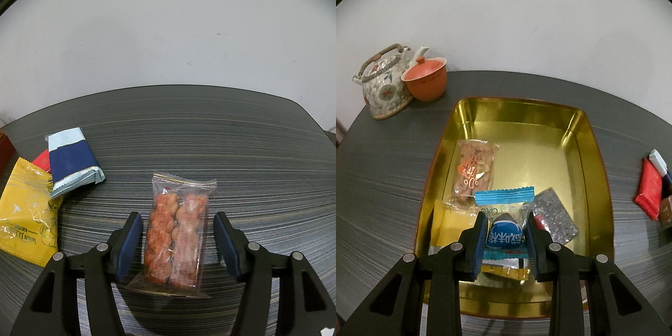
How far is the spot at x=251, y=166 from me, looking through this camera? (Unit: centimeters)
16 centimetres
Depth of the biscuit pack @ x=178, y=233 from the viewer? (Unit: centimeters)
10 centimetres
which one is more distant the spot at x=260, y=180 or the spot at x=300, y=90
the spot at x=300, y=90
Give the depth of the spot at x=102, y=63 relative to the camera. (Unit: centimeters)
28 centimetres
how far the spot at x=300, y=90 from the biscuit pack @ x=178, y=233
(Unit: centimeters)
47 centimetres
